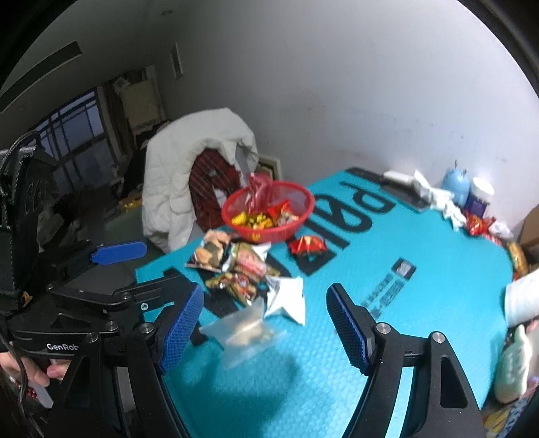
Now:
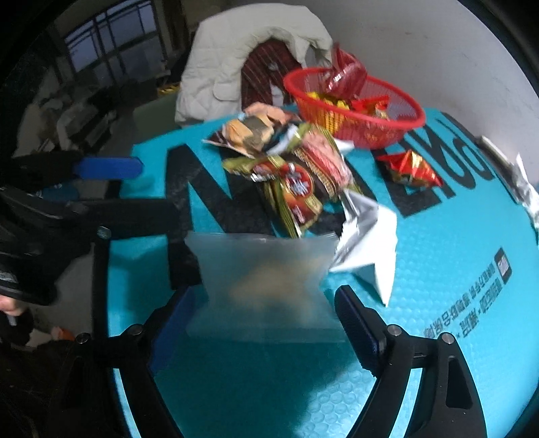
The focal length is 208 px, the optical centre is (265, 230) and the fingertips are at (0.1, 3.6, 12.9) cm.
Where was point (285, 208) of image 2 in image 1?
[240, 295]
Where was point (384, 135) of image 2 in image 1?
[286, 232]
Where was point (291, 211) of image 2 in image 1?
[243, 295]
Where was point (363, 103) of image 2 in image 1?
[274, 209]
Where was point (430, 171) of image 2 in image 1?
[318, 243]
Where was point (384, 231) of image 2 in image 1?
[286, 290]
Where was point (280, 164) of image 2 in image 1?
[231, 276]
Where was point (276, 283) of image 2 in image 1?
[245, 329]
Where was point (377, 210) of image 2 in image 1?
[280, 282]
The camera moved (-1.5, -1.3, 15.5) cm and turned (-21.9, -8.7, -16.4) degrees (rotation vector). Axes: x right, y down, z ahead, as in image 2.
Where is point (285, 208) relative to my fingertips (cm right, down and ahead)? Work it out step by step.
In image 1: (240, 295)
Lens distortion: too large to triangulate
Depth by eye ≈ 13.0 cm
Right of the camera = (x − centre x) × depth ÷ focal length = (285 − 265) × 13.0 ÷ 208 = 1.2 cm
Down from the camera = (y − centre y) × depth ÷ focal length = (208 − 230) × 13.0 ÷ 208 = -1.4 cm
From the fingertips = (right, down, depth) − fingertips = (1.2, -1.4, 13.0) − (0.1, 3.6, 12.9) = (1.1, -5.0, 0.1) cm
Between the fingers? no
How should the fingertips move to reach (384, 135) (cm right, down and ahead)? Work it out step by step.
In image 1: (286, 232)
Lens distortion: too large to triangulate
Depth by eye ≈ 16.5 cm
Right of the camera ≈ 11.7 cm
Down from the camera ≈ -9.4 cm
From the fingertips = (right, down, depth) − fingertips = (11.7, -9.4, 16.5) − (0.1, 3.6, 12.9) = (11.6, -13.0, 3.6) cm
Between the fingers? no
